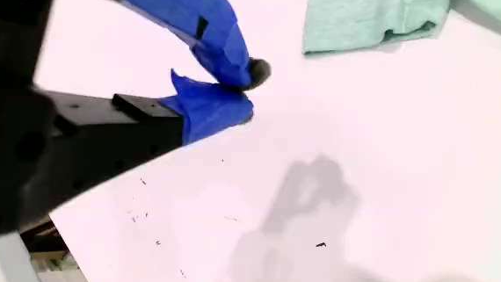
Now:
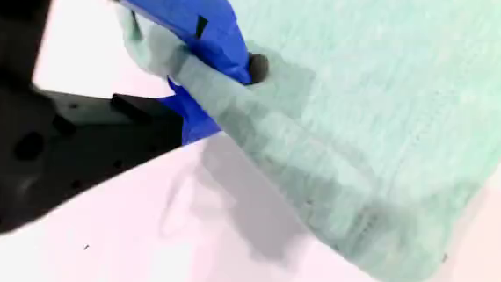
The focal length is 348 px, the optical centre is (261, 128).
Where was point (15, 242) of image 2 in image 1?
[191, 206]
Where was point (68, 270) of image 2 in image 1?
[285, 268]
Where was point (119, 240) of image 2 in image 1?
[400, 266]
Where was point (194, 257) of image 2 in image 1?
out of view
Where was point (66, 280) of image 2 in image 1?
[279, 280]
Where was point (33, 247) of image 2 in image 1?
[223, 221]
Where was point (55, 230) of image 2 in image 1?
[267, 214]
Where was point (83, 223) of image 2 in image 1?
[323, 222]
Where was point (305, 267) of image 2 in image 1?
out of view
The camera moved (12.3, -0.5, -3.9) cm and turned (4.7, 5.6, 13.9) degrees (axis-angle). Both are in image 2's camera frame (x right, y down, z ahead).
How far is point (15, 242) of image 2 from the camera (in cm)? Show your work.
Match in image 1: (191, 206)
Lens distortion: small
Without the rotation = (191, 206) rotated by (-4.7, -5.6, -13.9) degrees = (179, 258)
Parallax in x = 179 - 15 = 164 px
Pixels from centre = 179 - 261 = -82 px
Depth = (focal length × move right - pixels from centre × move ahead) / parallax = (348 × 12.3 - (-82) × (-3.9)) / 164 = (4280.4 - 319.8) / 164 = 3960.6 / 164 = 24.1 cm
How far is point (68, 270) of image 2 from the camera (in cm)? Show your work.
Match in image 1: (285, 268)
Lens distortion: small
Without the rotation = (285, 268) rotated by (-4.7, -5.6, -13.9) degrees = (289, 295)
Parallax in x = 289 - 68 = 221 px
Pixels from centre = 289 - 261 = 28 px
Depth = (focal length × move right - pixels from centre × move ahead) / parallax = (348 × 12.3 - 28 × (-3.9)) / 221 = (4280.4 - (-109.2)) / 221 = 4389.6 / 221 = 19.9 cm
